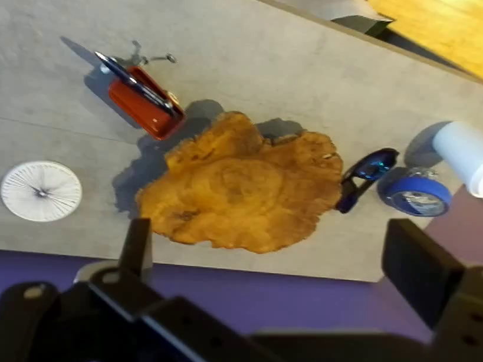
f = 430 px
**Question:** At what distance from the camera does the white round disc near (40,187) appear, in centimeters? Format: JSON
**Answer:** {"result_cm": 58.9}

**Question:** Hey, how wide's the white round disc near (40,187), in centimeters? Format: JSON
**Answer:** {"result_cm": 10.6}

